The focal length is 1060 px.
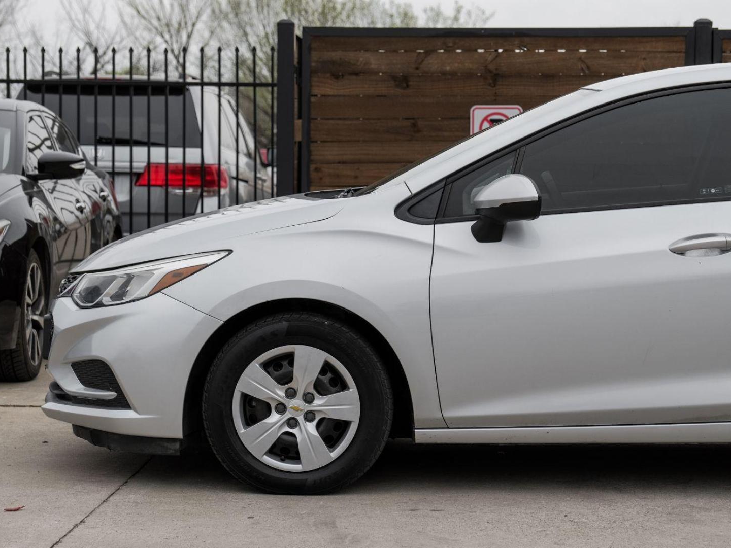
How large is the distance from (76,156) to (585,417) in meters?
3.96

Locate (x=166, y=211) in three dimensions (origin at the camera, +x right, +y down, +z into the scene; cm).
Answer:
(-157, -50, 843)

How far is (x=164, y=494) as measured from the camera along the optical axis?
4.02m

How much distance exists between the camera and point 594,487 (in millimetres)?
4130

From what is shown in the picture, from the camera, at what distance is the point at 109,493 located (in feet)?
13.2

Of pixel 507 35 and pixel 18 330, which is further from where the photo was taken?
pixel 507 35

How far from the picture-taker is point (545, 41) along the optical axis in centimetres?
831

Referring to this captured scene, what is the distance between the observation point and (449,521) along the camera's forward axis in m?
3.66

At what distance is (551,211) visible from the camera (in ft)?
12.9

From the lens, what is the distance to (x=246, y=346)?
3876mm

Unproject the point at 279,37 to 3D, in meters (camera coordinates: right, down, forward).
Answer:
(-0.68, -1.87, 8.41)

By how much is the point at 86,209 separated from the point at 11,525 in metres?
3.97

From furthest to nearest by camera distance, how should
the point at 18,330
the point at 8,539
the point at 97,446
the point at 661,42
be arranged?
the point at 661,42 → the point at 18,330 → the point at 97,446 → the point at 8,539

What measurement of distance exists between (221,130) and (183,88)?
0.48 meters

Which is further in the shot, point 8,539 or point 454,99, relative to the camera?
point 454,99

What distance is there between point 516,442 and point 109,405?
152 cm

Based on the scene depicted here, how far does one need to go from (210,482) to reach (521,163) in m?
1.73

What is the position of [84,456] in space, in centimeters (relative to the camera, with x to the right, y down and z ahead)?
(-122, 79, 461)

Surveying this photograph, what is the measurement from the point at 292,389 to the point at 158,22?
32367 millimetres

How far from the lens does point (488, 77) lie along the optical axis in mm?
8360

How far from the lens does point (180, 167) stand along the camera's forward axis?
9.05 m

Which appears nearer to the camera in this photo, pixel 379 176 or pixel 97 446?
pixel 97 446

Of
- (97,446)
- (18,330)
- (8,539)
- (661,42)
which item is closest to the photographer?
(8,539)
